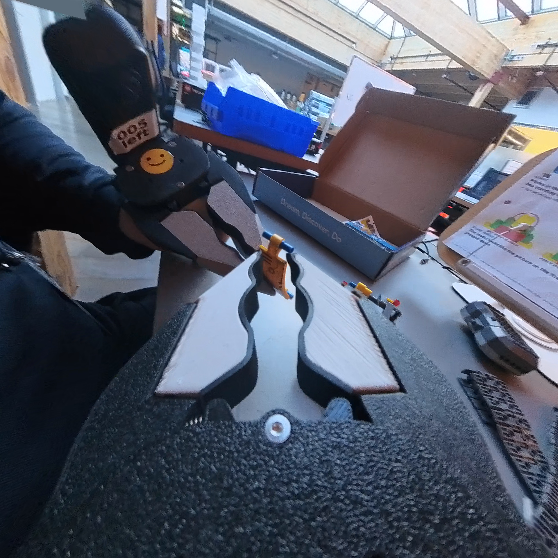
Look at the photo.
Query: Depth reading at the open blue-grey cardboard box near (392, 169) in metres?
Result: 0.570 meters
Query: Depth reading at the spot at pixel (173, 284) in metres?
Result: 0.247 meters
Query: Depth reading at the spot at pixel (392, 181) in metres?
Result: 0.564 meters
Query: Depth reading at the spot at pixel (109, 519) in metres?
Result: 0.040 meters
